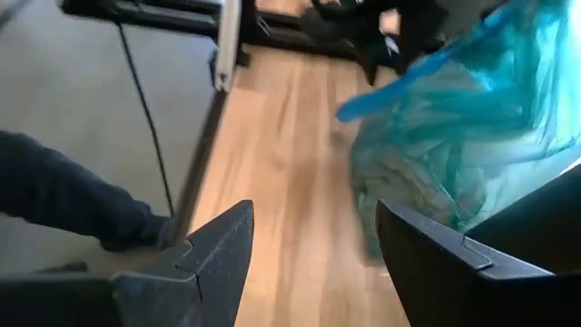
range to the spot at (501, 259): 6.3 centimeters
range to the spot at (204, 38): 46.8 centimeters
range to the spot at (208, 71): 43.1 centimeters
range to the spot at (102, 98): 133.5 centimeters
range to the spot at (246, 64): 44.4 centimeters
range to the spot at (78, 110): 128.7 centimeters
